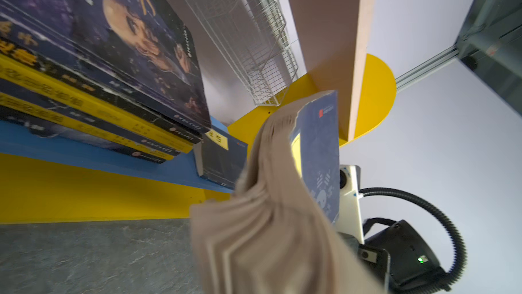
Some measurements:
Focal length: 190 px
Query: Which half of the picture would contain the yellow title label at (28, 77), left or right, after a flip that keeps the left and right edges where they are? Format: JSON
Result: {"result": "left"}
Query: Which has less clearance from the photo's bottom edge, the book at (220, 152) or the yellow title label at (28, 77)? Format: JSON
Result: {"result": "the book"}
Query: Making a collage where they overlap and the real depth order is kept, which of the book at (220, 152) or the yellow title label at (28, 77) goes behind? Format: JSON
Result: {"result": "the book"}
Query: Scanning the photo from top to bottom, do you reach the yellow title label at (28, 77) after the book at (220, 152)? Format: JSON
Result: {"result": "no"}
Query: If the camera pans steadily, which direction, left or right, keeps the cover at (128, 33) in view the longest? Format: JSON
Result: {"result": "left"}
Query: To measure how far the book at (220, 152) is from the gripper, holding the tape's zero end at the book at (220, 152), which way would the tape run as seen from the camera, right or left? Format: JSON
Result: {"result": "right"}
